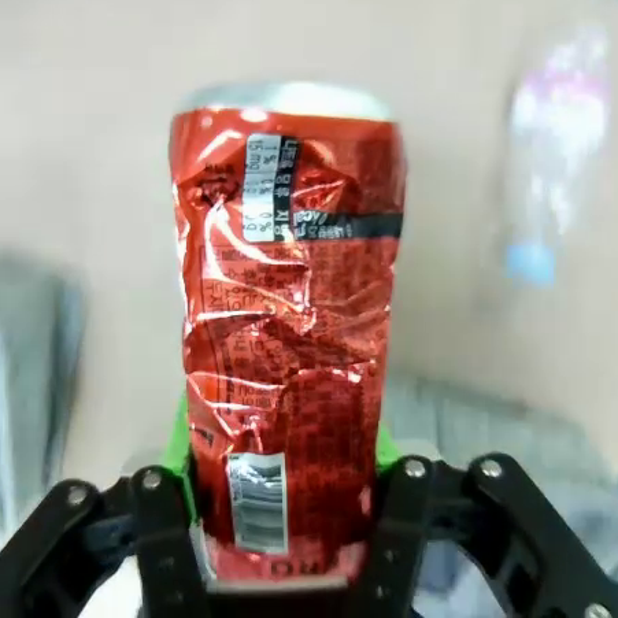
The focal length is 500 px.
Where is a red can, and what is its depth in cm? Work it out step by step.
Pixel: (281, 317)
Opposite edges: (184, 343), (387, 343)
Size in pixels = 387 − 184 = 203 px
Actual size ≈ 4.3 cm
Depth = focal length × actual size ÷ size in pixels = 500 × 4.3 ÷ 203 = 10.6 cm
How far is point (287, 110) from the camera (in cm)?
9.0
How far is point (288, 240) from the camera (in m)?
0.094
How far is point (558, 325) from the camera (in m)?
0.306
